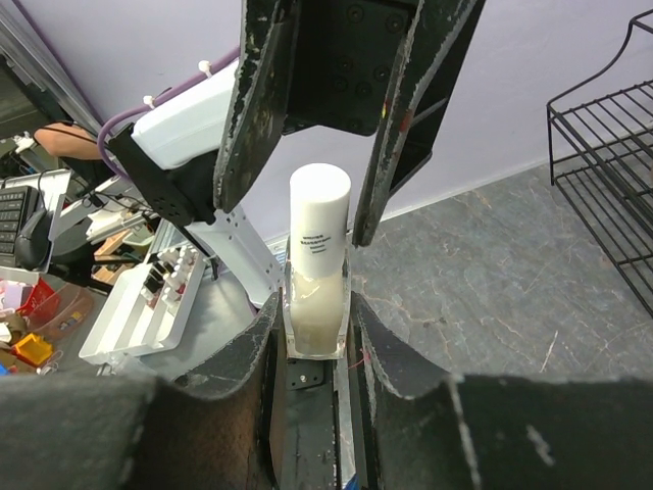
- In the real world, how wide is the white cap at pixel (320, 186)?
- Roughly 0.5 inches.
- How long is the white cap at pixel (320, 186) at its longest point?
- Roughly 1.2 inches.
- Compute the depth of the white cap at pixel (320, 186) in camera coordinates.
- Roughly 3.8 inches.
